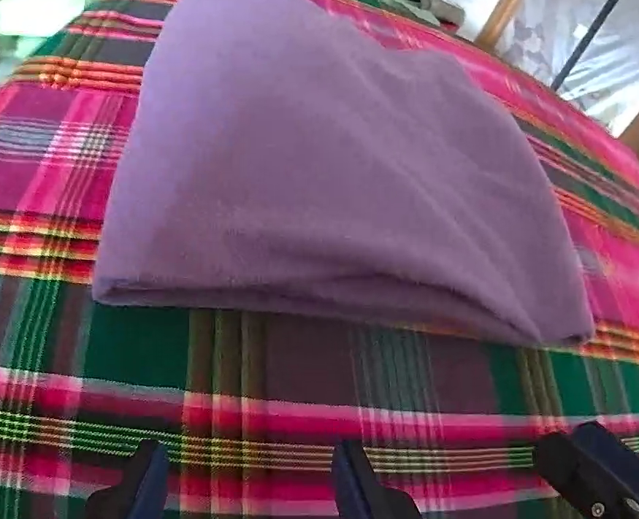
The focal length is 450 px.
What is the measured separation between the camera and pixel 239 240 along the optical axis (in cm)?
15.0

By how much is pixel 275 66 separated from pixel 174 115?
6.1 centimetres

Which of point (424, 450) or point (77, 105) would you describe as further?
point (77, 105)

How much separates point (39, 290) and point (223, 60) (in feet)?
0.429

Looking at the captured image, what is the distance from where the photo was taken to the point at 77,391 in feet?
0.445

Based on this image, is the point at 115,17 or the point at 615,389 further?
the point at 115,17

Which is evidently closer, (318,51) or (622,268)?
(318,51)

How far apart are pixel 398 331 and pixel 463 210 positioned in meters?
0.070

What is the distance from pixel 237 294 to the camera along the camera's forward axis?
0.171 meters

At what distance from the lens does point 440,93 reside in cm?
27.2

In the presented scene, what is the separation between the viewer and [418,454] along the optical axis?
0.551 feet

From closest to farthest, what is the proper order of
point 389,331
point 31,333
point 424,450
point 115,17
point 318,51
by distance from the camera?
point 31,333 → point 424,450 → point 389,331 → point 318,51 → point 115,17

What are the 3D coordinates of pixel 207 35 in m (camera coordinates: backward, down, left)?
(-0.206, -0.117, 0.052)

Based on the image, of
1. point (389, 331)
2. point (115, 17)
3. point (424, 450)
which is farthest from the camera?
point (115, 17)

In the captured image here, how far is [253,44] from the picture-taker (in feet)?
0.683

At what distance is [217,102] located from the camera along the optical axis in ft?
0.589

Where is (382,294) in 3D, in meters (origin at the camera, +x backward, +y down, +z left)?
(-0.172, 0.013, -0.024)

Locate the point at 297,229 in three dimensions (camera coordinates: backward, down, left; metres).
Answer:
(-0.155, -0.010, 0.007)

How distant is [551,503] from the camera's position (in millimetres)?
176

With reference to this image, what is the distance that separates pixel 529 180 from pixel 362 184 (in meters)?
0.121

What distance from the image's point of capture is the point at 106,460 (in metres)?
0.125

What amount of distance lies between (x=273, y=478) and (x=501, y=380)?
12.7cm

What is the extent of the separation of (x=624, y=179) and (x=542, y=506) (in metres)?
0.492
